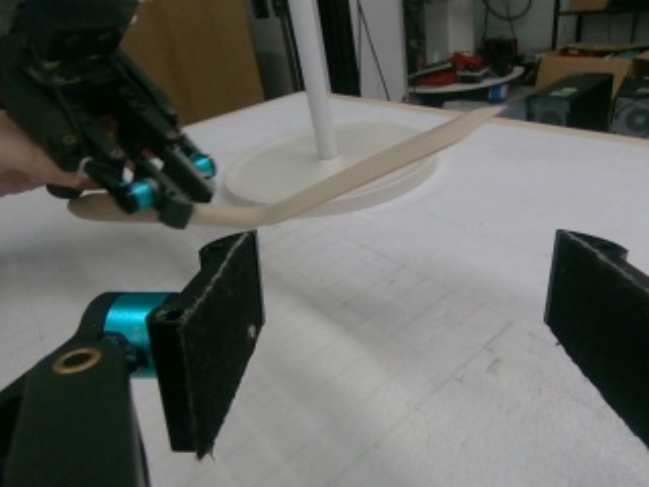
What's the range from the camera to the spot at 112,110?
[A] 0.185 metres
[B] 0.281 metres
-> [B] 0.281 metres
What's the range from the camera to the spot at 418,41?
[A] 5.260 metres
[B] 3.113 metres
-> [B] 3.113 metres
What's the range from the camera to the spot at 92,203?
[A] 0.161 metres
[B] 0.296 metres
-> [B] 0.296 metres
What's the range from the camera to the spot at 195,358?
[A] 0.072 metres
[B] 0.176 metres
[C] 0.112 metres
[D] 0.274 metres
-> [A] 0.072 metres
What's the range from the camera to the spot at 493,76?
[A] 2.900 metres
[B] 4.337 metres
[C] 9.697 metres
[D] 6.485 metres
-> [A] 2.900 metres
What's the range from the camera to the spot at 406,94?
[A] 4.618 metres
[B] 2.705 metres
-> [B] 2.705 metres
